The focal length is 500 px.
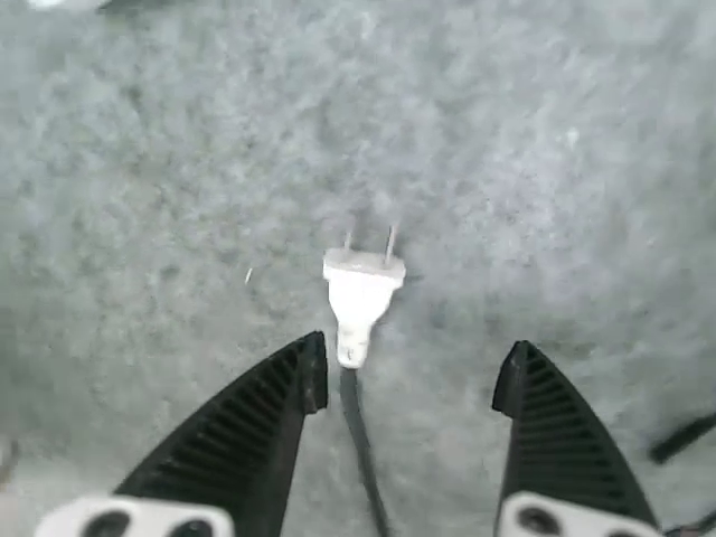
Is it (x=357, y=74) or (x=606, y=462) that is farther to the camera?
(x=357, y=74)

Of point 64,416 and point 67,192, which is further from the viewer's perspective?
point 64,416

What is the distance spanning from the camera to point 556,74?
13.2cm

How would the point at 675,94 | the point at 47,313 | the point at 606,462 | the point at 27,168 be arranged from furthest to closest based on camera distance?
the point at 47,313 → the point at 27,168 → the point at 675,94 → the point at 606,462

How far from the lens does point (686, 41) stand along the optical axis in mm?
127

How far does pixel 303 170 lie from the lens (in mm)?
148

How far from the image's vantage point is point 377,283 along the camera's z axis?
0.151 metres

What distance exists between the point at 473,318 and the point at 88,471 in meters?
0.167

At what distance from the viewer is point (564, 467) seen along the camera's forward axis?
8.5cm

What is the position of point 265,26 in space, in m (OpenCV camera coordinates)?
(-0.027, -0.063, 0.132)

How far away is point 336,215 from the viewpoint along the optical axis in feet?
0.505

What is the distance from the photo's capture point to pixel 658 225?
14.9 centimetres

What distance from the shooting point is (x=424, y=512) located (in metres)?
0.211

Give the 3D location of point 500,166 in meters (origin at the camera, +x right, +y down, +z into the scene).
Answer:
(0.037, -0.029, 0.144)

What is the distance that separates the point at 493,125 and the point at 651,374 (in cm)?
10.3

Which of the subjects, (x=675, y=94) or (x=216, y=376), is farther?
(x=216, y=376)

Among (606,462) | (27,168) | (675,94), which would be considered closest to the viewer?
(606,462)

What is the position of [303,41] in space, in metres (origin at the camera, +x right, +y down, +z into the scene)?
(-0.017, -0.060, 0.133)

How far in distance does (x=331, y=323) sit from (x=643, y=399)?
113 mm

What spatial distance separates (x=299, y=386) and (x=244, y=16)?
0.313ft

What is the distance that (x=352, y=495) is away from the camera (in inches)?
8.21

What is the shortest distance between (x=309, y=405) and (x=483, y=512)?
0.131 metres

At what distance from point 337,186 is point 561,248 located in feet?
0.231
